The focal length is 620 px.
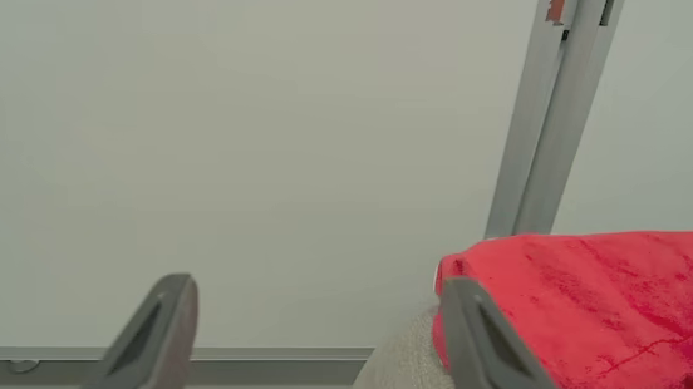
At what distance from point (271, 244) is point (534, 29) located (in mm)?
337

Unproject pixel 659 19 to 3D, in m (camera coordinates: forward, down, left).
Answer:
(0.611, -0.163, -0.293)

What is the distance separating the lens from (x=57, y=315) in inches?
26.68

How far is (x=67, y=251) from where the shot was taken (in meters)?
0.64

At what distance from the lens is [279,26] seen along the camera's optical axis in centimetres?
57.0

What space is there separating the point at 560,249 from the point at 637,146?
0.39 m

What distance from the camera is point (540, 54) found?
24.23 inches

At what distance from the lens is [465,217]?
2.243 feet

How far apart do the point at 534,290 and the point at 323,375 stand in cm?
53.9

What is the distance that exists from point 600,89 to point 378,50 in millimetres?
228

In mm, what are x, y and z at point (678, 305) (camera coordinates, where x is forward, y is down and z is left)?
(297, 53, -156)

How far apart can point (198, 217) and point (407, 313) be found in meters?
0.27

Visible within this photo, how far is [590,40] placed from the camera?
616 millimetres

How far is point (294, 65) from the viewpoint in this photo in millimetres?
587

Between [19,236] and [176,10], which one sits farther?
[19,236]

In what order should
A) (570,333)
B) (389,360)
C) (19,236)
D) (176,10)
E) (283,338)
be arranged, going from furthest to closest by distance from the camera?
(283,338)
(19,236)
(176,10)
(389,360)
(570,333)

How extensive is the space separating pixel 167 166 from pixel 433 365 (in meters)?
0.37

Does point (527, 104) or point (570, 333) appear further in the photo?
point (527, 104)

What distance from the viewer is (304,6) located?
565 mm

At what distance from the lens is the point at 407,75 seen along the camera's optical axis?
1.989ft

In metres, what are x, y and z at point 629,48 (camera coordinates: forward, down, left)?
(0.620, -0.139, -0.270)

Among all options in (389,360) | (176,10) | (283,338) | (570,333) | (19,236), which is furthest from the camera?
(283,338)
